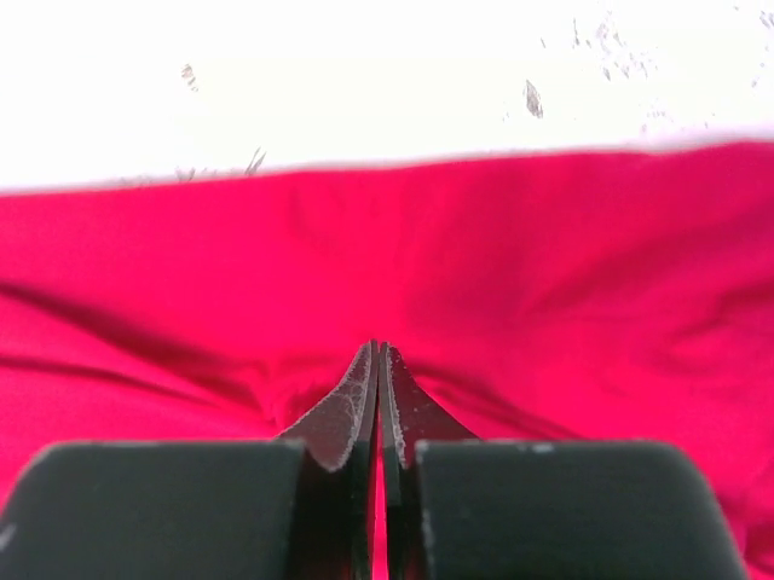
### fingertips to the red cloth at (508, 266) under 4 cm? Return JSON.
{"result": false}

